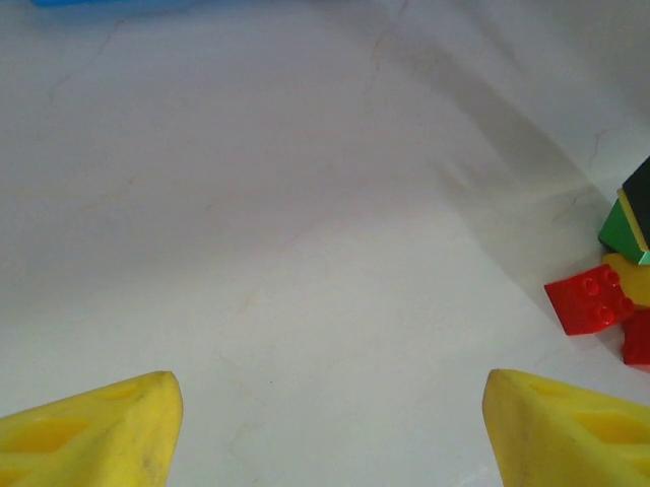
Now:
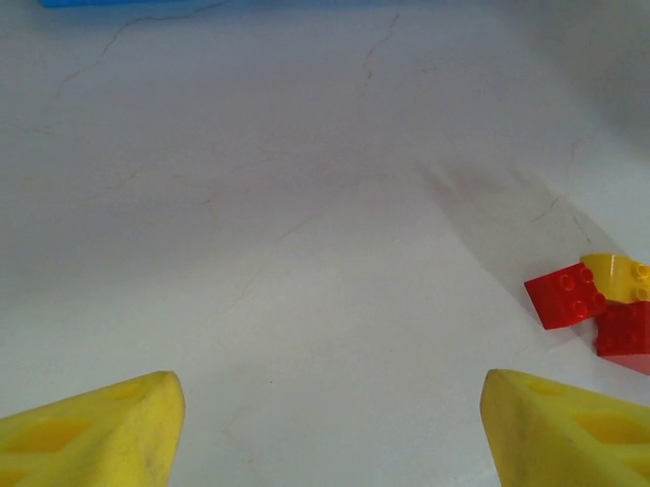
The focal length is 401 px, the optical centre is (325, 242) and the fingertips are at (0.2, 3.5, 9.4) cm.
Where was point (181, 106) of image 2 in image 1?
[178, 107]
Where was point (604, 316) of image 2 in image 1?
[632, 321]
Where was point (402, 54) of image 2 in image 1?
[411, 44]
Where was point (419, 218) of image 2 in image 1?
[433, 220]
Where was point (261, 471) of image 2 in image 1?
out of view
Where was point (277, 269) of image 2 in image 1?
[281, 277]
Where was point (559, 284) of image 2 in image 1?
[582, 288]
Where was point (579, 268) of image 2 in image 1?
[604, 270]
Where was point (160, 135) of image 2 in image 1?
[158, 138]
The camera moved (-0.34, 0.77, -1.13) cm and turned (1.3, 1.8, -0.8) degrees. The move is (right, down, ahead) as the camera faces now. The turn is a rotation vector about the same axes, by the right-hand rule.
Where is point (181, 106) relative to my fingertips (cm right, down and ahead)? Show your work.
Same point in image 1: (178, 107)
Lens distortion: small
Corrected for the turn = (178, 107) rotated by (-1.3, -1.8, 0.8) degrees = (167, 113)
Disparity in x = 167 - 181 = -14 px
Pixels from centre = 167 - 325 = -158 px
Depth = (focal length * move right - pixels from centre * move ahead) / disparity = (401 * (-0.34) - (-158) * (-1.13)) / (-14) = (-136.34 - 178.54) / (-14) = -314.88 / (-14) = 22.5 cm
Right of the camera ~ -8.2 cm
Down from the camera ~ -7.8 cm
Offset = (right, down, depth) - fingertips = (-8.2, -7.8, 22.5) - (0.2, 3.5, 9.4) = (-8.4, -11.3, 13.1) cm
Would closing now pinch that exact spot? no
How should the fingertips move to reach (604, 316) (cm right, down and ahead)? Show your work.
Same point in image 1: (632, 321)
Lens distortion: small
Corrected for the turn = (632, 321) rotated by (-1.3, -1.8, 0.8) degrees = (613, 333)
Disparity in y = 333 - 316 = 17 px
Pixels from centre = 333 - 242 = 91 px
Depth = (focal length * move down - pixels from centre * move ahead) / disparity = (401 * 0.77 - 91 * (-1.13)) / 17 = (308.77 - (-102.83)) / 17 = 411.6 / 17 = 24.2 cm
Right of the camera ~ 17.1 cm
Down from the camera ~ 4.5 cm
Offset = (right, down, depth) - fingertips = (17.1, 4.5, 24.2) - (0.2, 3.5, 9.4) = (16.9, 1.0, 14.8) cm
Would closing now pinch that exact spot? no
